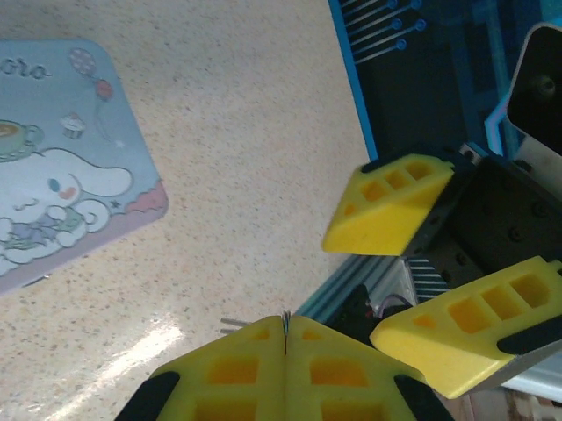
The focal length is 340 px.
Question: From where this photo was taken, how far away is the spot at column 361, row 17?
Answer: It's about 657 mm away.

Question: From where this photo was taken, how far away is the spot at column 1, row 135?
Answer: It's about 183 mm away.

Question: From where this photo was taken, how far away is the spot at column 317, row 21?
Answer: It's about 586 mm away.

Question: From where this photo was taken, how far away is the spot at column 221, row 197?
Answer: It's about 391 mm away.

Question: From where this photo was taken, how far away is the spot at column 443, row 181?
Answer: It's about 151 mm away.

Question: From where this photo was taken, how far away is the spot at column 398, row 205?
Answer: It's about 149 mm away.

